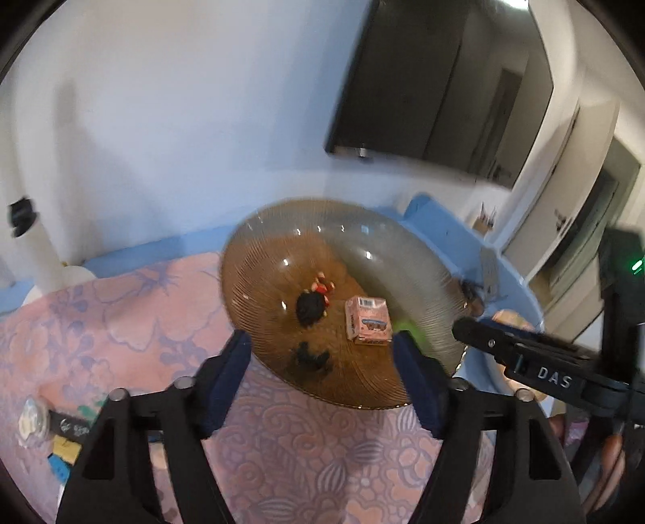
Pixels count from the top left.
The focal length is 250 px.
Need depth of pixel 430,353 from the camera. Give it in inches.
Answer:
9.4
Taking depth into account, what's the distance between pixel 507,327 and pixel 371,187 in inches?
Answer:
16.4
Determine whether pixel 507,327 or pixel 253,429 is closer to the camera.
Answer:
pixel 507,327
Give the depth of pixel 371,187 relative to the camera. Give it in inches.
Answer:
19.4
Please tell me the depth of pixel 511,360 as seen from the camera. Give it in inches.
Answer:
4.0
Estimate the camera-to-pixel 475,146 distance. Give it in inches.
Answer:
15.6
